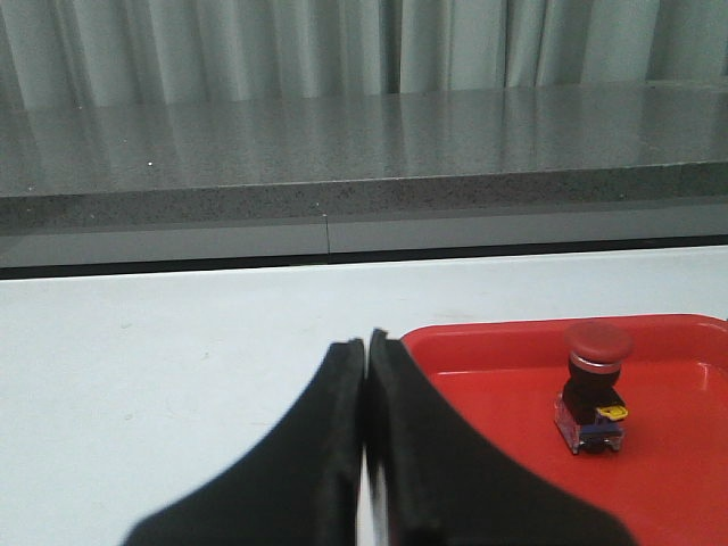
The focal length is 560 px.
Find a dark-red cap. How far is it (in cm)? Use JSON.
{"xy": [600, 341], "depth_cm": 33.3}
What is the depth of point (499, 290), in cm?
55.8
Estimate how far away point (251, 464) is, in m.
0.07
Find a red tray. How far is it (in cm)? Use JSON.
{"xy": [502, 374], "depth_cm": 43.0}
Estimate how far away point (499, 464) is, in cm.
6.8
